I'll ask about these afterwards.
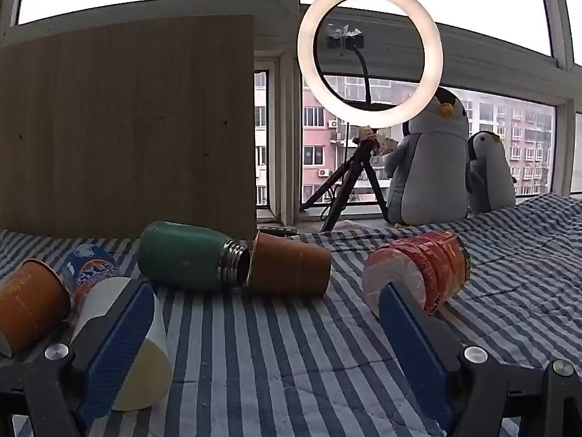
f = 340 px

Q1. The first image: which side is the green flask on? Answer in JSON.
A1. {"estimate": "left"}

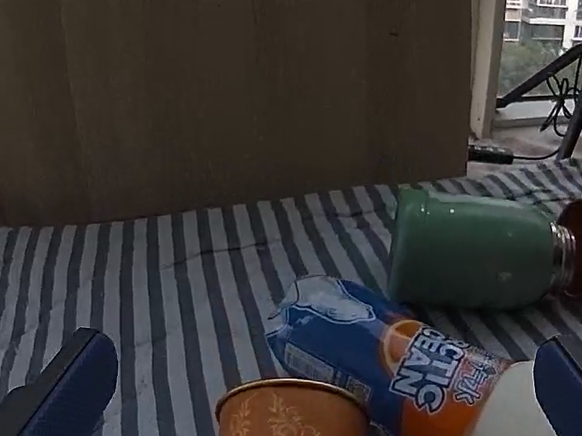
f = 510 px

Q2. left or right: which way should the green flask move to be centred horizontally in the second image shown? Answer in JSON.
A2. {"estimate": "left"}

